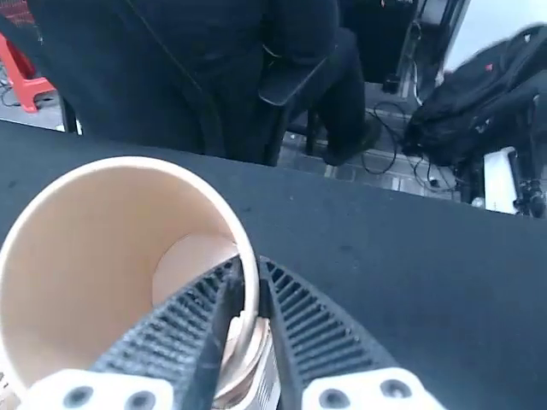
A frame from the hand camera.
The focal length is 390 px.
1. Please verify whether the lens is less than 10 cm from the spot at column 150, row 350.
yes
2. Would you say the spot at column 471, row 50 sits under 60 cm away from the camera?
no
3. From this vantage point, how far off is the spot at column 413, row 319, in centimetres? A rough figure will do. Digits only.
35
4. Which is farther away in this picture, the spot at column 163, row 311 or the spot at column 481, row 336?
spot at column 481, row 336
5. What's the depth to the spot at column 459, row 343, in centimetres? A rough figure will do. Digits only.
33
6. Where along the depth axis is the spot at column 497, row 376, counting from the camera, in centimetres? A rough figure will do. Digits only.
32
